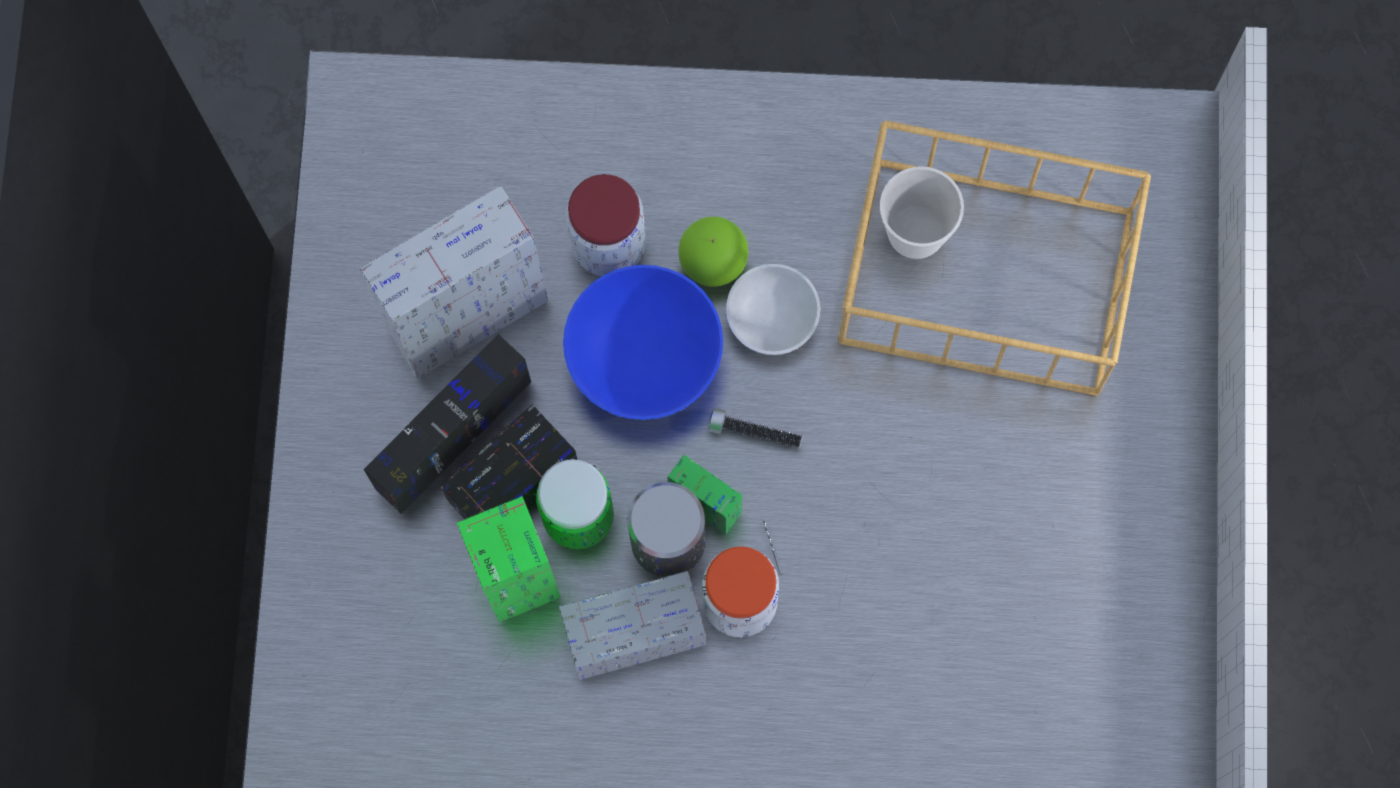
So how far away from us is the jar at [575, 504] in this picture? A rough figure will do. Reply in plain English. The jar at [575, 504] is at a depth of 2.6 m.
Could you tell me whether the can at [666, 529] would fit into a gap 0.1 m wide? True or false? True
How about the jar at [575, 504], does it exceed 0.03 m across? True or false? True
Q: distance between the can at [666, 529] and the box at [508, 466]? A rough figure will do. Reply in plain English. Taking depth into account, the can at [666, 529] and the box at [508, 466] are 0.2 m apart.
